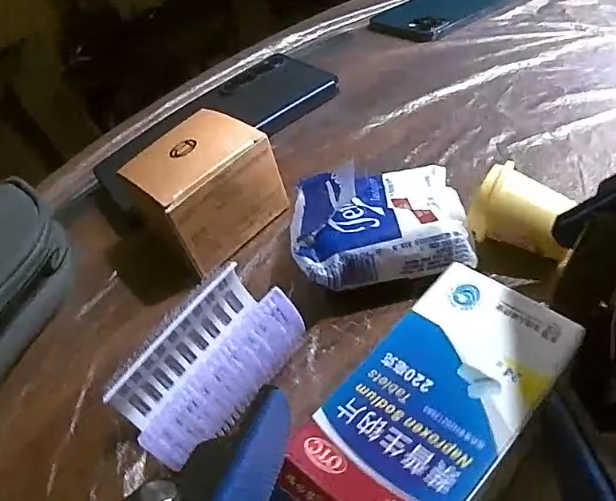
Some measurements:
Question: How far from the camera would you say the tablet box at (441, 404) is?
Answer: 0.109 m

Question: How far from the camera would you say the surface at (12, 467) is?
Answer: 0.171 m

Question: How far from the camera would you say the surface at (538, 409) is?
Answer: 0.101 m

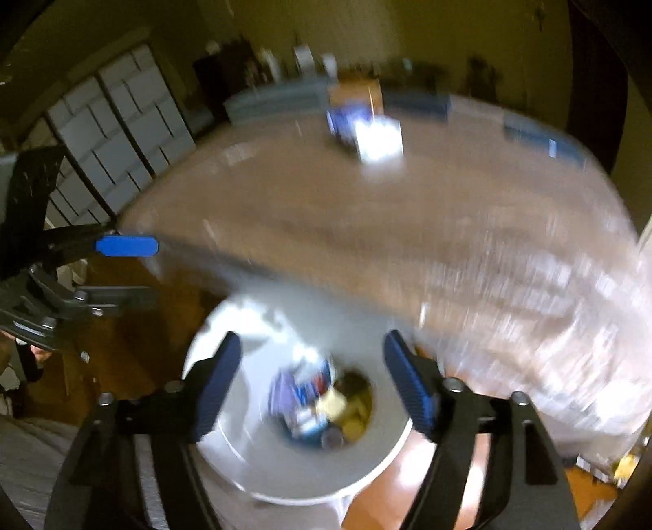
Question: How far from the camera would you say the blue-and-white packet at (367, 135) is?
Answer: 0.219 m

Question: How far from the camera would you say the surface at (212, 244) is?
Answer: 0.211 m

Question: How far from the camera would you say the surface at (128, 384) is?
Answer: 1.058 m

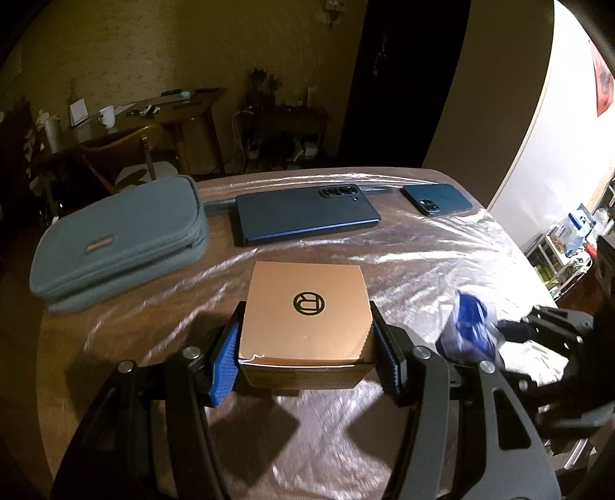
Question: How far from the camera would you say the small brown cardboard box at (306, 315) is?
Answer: 0.093 m

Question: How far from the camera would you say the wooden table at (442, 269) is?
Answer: 0.234 m

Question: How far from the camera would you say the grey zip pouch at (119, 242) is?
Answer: 0.153 m

